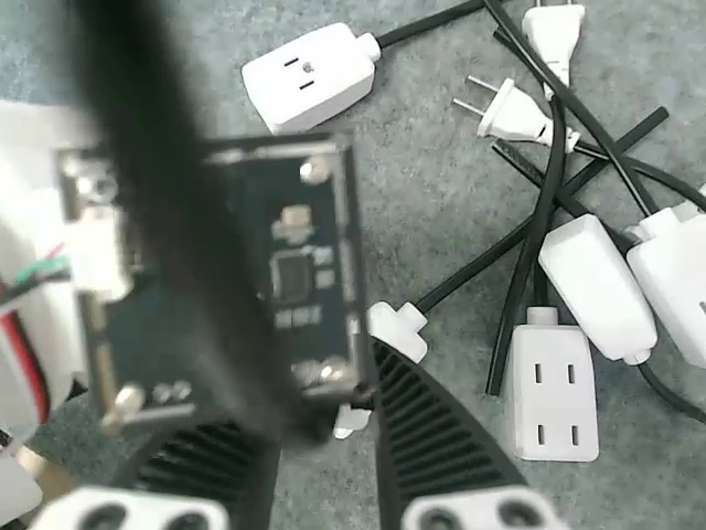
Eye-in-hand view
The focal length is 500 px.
What's the end-to-end length of one of the sockets, in inches? Roughly is fine. -> 2
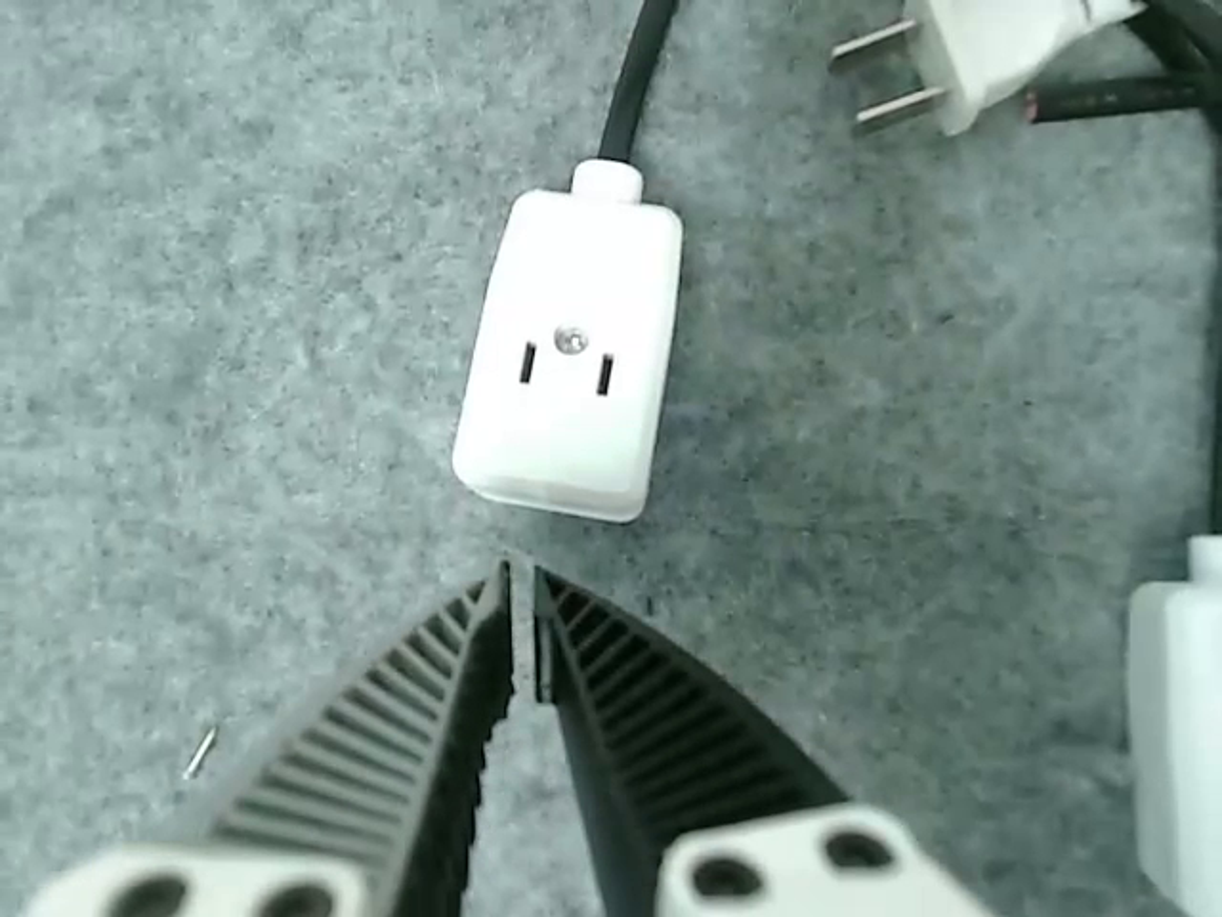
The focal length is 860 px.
What's the end-to-end length of the face-up socket, in inches? Roughly is fine. -> 2
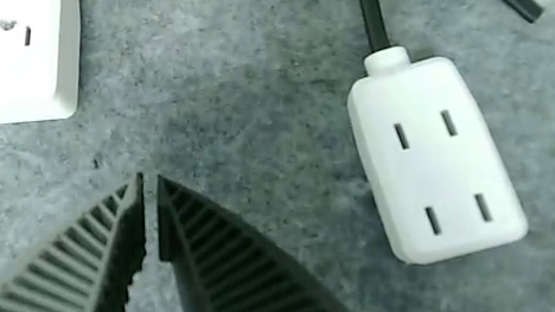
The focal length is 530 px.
What's the end-to-end length of the double socket at (437, 158), in inches? Roughly is fine. -> 2
